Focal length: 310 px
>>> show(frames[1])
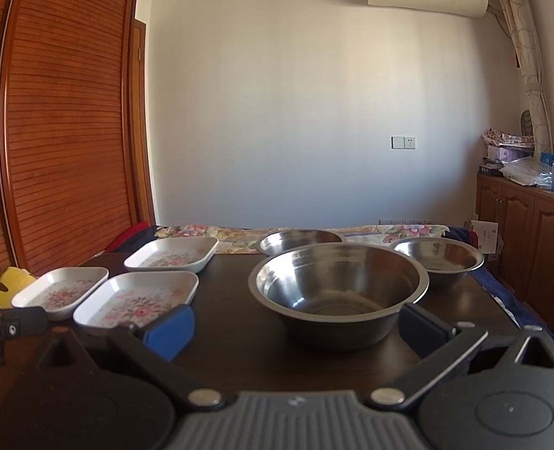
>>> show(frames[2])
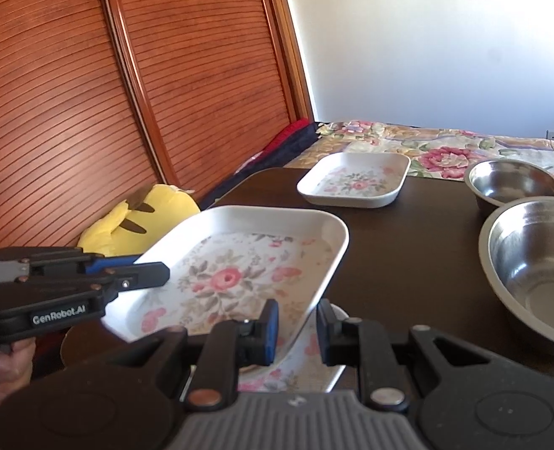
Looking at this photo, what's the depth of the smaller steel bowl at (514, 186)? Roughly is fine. 0.3 m
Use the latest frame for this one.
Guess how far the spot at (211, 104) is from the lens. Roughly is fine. 1.0 m
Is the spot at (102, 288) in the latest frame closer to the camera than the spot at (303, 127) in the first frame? yes
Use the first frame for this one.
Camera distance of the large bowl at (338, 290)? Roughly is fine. 0.3 m
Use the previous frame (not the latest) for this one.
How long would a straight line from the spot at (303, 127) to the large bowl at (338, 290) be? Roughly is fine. 1.9 m
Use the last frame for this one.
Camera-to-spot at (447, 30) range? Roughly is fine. 1.4 m
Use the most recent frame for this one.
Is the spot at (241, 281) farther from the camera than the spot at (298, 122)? no
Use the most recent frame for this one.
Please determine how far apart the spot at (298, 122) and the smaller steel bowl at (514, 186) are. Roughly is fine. 1.1 m
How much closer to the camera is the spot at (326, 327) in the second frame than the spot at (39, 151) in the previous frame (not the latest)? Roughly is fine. 0.7 m
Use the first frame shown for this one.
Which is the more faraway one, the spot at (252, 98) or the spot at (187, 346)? the spot at (252, 98)
